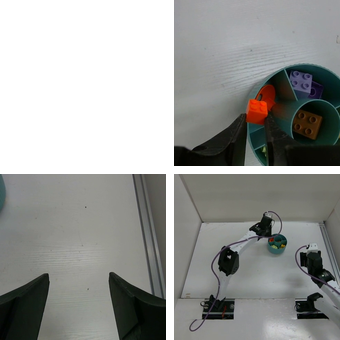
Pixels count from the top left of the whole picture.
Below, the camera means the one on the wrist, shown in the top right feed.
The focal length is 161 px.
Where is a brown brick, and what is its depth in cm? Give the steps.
Pixel: (307, 123)
Edge pixels: (302, 135), (310, 112)
Apparent span = √((310 − 302)² + (135 − 112)²) = 24 px
True span ≈ 3.1 cm
Distance = focal length × true span / apparent span = 161 × 3.1 / 24 = 20.8 cm
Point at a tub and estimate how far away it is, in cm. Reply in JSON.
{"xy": [322, 67], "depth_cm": 20.1}
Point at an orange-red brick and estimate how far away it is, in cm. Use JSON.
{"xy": [256, 111], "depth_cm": 13.8}
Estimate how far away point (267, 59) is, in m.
0.282
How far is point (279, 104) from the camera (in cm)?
22.6
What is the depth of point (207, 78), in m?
0.263
